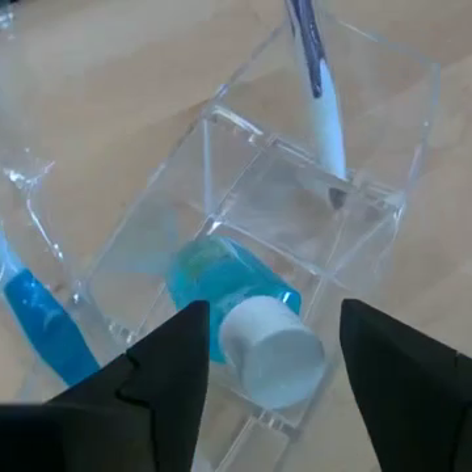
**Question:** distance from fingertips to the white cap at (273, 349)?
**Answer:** 1.1 cm, roughly.

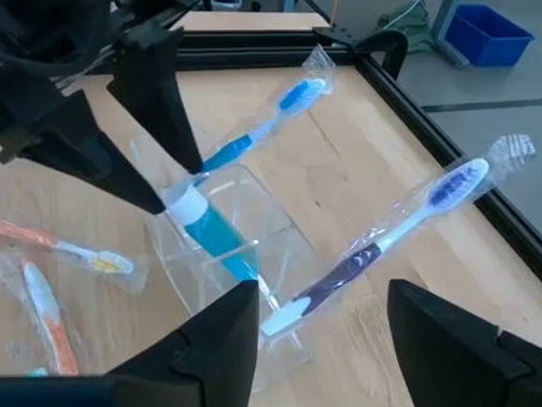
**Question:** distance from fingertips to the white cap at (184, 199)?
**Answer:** 12.4 cm, roughly.

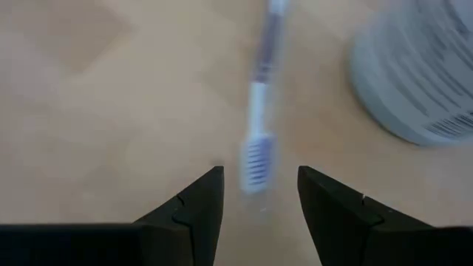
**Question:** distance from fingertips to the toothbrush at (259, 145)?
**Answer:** 4.0 cm, roughly.

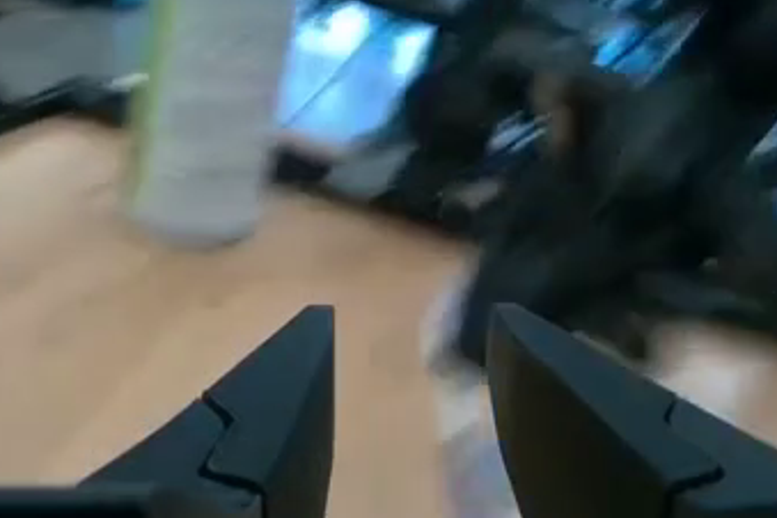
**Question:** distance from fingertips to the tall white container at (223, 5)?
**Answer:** 41.3 cm, roughly.

